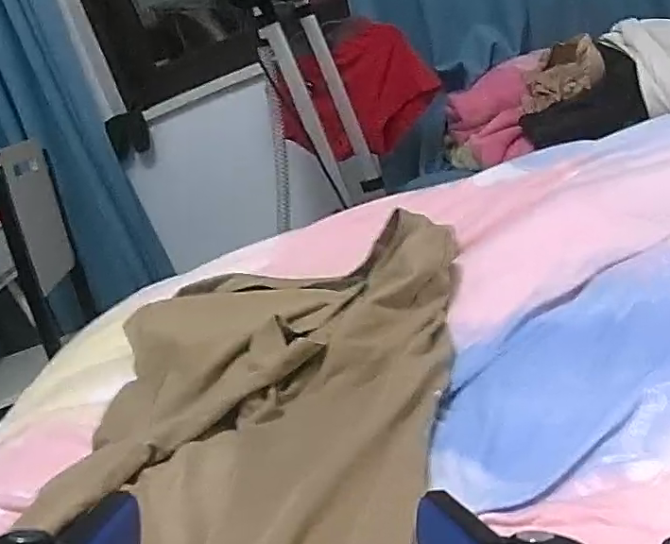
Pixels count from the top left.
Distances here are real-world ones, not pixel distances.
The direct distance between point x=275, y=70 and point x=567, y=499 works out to 117.0 cm.
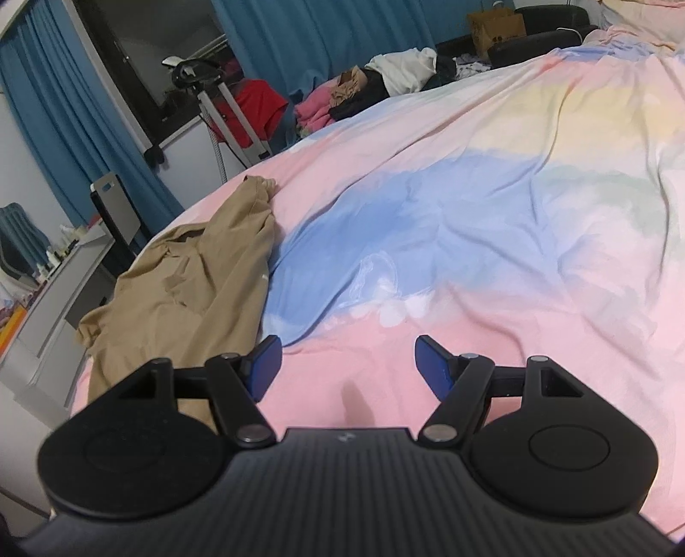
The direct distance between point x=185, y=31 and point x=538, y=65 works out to 181.8 cm.
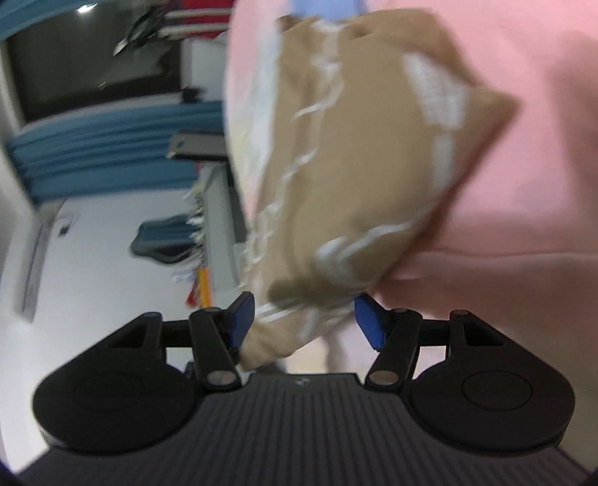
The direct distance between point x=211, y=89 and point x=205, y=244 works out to 103.7 cm.
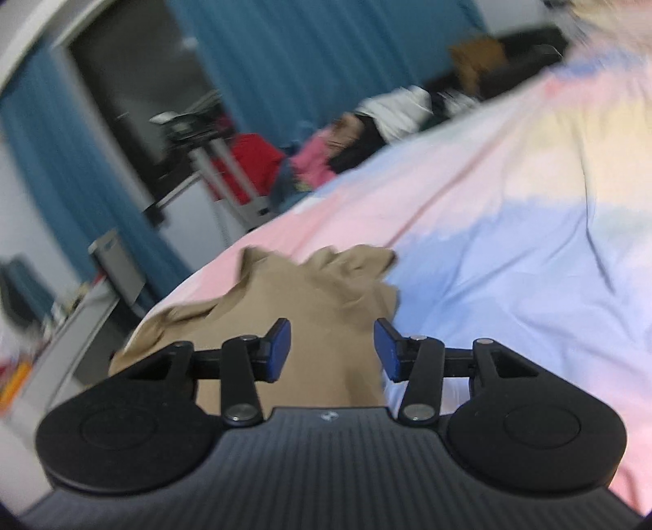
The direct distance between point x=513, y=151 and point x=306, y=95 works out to 128.3 cm.
